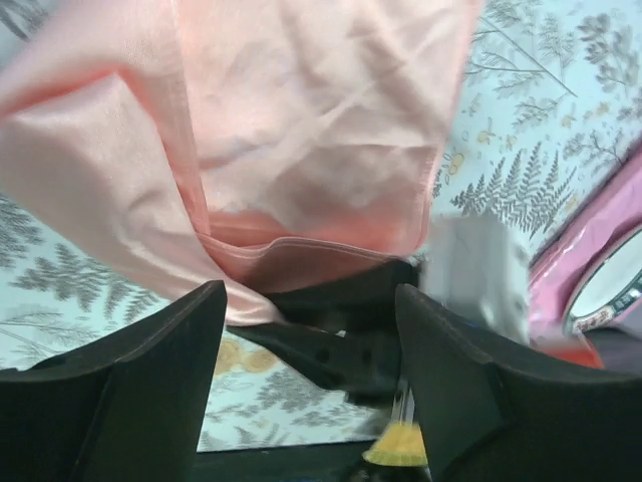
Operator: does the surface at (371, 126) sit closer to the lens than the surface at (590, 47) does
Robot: Yes.
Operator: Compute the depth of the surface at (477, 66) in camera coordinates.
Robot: 0.246 m.
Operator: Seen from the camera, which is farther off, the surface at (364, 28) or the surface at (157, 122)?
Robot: My answer is the surface at (364, 28).
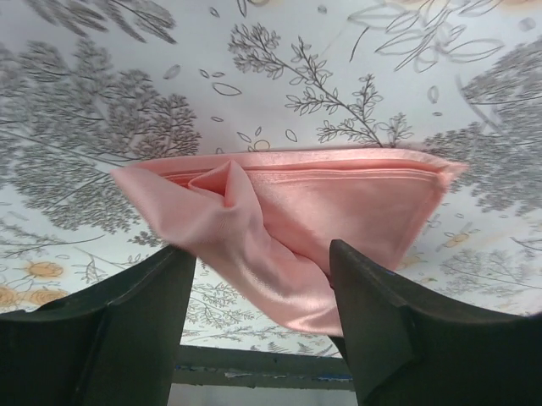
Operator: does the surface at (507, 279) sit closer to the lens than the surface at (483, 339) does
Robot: No.
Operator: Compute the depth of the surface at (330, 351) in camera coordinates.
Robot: 0.379 m.
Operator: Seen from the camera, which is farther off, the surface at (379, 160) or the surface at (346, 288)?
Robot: My answer is the surface at (379, 160).
